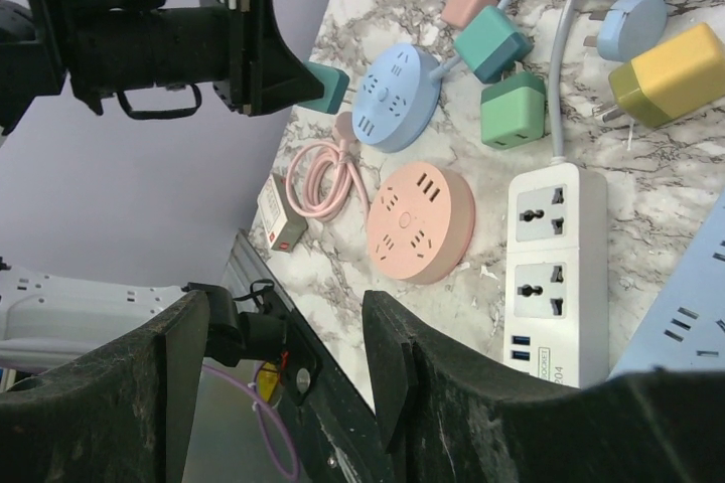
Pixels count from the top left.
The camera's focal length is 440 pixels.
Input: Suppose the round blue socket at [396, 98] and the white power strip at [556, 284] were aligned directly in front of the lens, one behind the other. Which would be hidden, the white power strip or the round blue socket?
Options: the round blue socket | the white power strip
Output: the round blue socket
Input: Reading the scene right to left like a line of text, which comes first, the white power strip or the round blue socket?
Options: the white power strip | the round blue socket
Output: the white power strip
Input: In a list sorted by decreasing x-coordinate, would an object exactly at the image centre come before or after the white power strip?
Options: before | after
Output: after
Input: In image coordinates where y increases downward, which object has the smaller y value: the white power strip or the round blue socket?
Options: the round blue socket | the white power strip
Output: the round blue socket
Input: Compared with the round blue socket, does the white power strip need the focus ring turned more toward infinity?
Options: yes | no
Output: no
